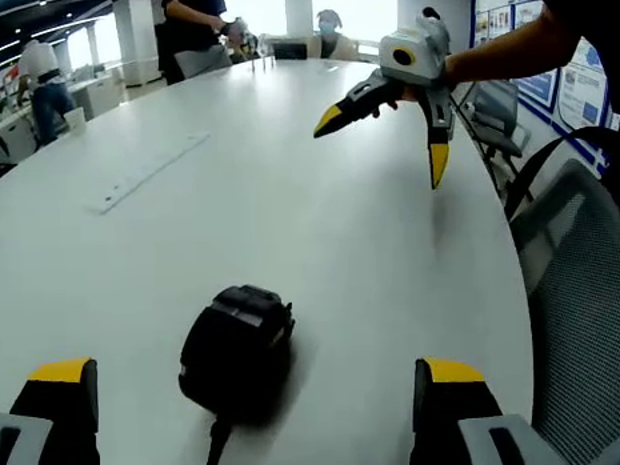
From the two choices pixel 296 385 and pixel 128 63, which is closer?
pixel 296 385

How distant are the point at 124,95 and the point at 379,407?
5.620 m

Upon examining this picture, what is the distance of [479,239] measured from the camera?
342 millimetres

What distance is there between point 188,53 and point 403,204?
4.497 ft

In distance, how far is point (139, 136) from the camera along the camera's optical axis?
56.8 centimetres

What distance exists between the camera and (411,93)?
0.308m

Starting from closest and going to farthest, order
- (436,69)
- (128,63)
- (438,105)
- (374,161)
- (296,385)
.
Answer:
(296,385) → (436,69) → (438,105) → (374,161) → (128,63)

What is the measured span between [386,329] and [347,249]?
106 millimetres

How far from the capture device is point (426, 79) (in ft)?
0.848

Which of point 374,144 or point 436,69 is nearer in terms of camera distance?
point 436,69

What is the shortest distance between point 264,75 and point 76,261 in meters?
1.151

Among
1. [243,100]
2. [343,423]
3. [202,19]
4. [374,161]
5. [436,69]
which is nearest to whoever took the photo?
[343,423]

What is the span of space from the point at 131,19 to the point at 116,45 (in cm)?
80.6

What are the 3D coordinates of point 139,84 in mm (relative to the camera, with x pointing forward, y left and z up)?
(4274, 3315, 3027)

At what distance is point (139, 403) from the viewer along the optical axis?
0.543 ft

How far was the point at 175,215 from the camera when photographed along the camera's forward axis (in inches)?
13.58

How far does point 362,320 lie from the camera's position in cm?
24.9

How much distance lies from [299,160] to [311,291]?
0.271 meters

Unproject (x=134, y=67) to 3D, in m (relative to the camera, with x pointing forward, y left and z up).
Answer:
(4.021, 3.356, 3.344)

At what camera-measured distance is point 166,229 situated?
322 mm

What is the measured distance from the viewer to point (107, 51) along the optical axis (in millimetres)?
3856

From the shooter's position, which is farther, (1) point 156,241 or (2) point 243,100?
(2) point 243,100

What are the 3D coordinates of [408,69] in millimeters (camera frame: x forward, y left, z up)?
(260, -117, 177)
